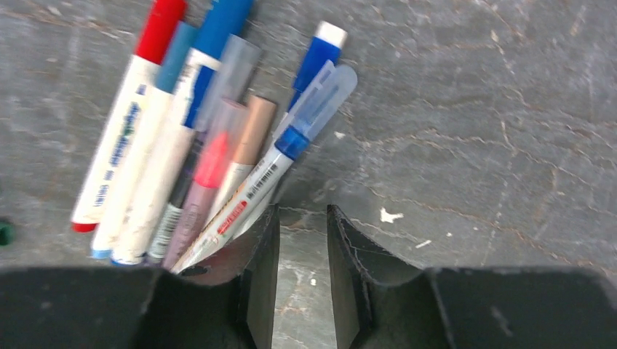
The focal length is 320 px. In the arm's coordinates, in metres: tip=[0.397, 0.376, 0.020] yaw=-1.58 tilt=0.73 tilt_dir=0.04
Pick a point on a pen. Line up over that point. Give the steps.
Pen: at (166, 14)
Where the gripper would land: (304, 207)
Gap right in the image ≈ -0.058 m
Gap up in the image ≈ 0.086 m
Image right, in the arm's axes = (cos(yaw), sin(yaw)) = (cos(-1.58), sin(-1.58)) = (-0.009, -1.000)
Image up, in the arm's axes = (-sin(yaw), cos(yaw)) = (1.000, -0.009)
Move = gap right × image right + gap up × image up = -0.058 × (-0.009, -1.000) + 0.086 × (1.000, -0.009) = (0.087, 0.057) m
Target = tip + move = (0.397, 0.376) + (0.087, 0.057) = (0.484, 0.433) m
Length of the move = √(0.087² + 0.057²) = 0.104 m
Already lined up (within 0.02 m)? 0.104 ≥ 0.02, so no
